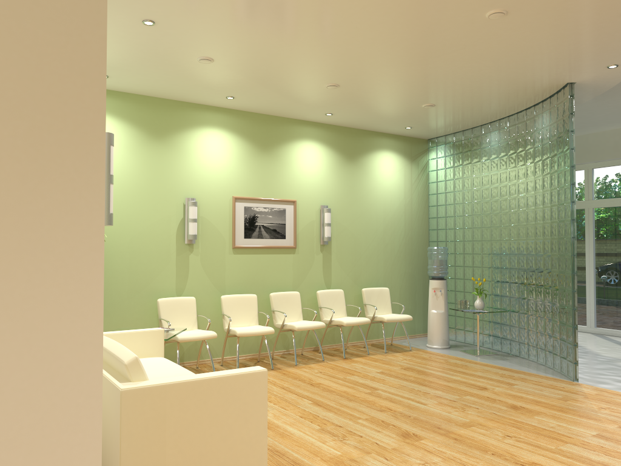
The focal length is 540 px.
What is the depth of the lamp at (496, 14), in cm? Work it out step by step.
Edge pixels: (486, 15), (507, 13)
Actual span: about 17.2 cm
Span in pixels = sqrt((507 - 486)^2 + (15 - 13)^2) = 21 px
Distance from the camera = focal length * actual span / span in pixels = 540 * 17.2 / 21 = 442.3 cm
